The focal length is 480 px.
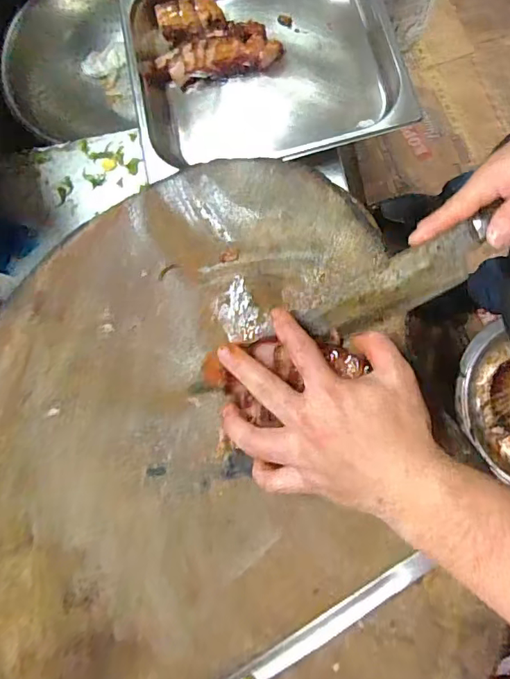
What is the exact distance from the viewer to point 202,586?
457 millimetres

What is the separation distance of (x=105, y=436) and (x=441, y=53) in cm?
137.0

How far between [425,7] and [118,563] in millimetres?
1269

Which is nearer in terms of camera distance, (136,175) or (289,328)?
(289,328)

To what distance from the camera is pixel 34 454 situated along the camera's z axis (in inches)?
18.80

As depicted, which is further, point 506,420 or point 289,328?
point 506,420

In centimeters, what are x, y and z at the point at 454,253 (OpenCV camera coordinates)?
(16.8, -7.1, 38.4)

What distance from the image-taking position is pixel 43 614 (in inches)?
18.91

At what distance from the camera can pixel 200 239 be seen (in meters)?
0.446

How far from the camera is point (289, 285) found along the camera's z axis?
433mm

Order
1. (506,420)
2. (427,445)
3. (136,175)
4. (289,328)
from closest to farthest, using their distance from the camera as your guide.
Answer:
(427,445) → (289,328) → (136,175) → (506,420)

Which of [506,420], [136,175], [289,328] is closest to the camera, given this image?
[289,328]

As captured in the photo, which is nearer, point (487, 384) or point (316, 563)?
point (316, 563)

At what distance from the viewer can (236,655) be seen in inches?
17.70

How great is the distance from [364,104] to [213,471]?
1.547ft

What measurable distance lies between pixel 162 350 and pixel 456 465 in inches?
9.76

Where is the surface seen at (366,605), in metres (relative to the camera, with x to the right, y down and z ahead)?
(0.090, 0.178, 0.427)

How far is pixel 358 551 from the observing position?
0.430 meters

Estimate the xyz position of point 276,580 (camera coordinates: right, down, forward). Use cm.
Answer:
(2.7, 16.3, 44.5)

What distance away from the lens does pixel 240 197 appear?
1.430ft

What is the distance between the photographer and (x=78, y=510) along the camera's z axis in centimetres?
47.5

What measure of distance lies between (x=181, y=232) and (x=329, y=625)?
0.317m

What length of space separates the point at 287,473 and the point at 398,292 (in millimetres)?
155
